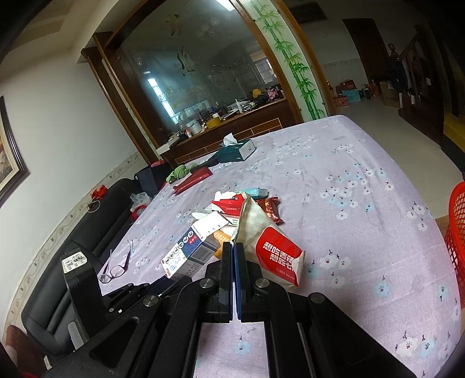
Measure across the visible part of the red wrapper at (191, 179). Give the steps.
Actual size: about 17.1 cm
Edges: (174, 190), (209, 169)
Apparent size = sqrt((209 - 174)^2 + (190 - 169)^2) = 41 px
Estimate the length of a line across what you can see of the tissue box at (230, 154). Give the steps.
Actual size: about 16.6 cm
Edges: (217, 159), (255, 146)
Apparent size = sqrt((255 - 217)^2 + (159 - 146)^2) = 40 px
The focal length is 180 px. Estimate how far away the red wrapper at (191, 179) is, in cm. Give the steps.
Depth = focal length * actual size / apparent size = 180 * 17.1 / 41 = 75.1 cm
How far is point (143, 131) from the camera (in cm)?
164.4
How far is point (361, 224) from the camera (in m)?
0.220
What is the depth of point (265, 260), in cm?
12.9
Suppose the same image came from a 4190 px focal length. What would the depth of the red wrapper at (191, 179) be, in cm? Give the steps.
Depth = focal length * actual size / apparent size = 4190 * 17.1 / 41 = 1747.5 cm
